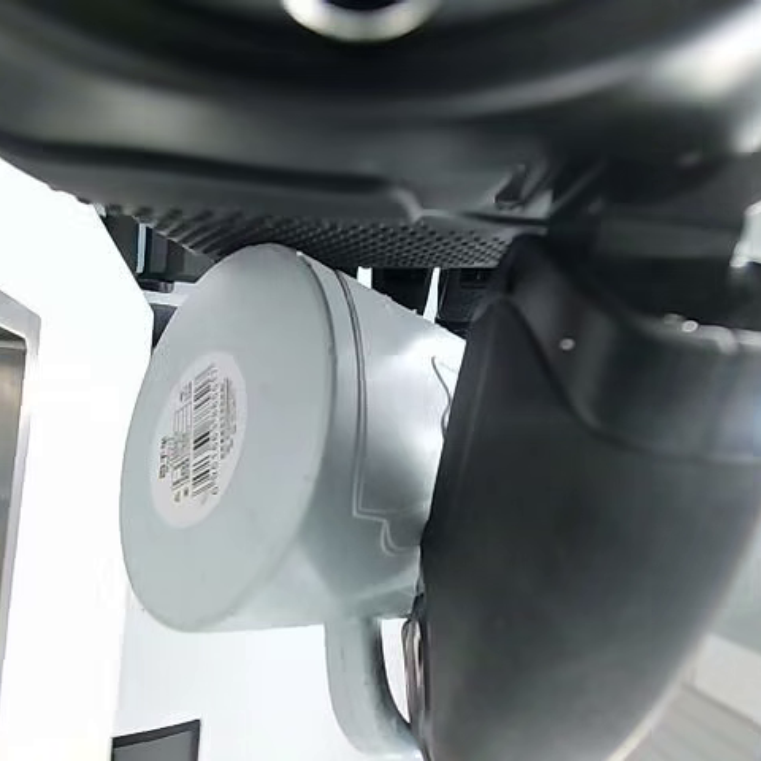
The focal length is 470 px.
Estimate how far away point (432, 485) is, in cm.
7.4
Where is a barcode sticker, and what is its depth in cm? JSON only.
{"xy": [200, 428], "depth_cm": 8.4}
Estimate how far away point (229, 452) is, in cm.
7.7
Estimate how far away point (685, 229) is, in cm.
4.8
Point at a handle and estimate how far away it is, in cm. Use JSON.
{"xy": [373, 725], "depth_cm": 7.9}
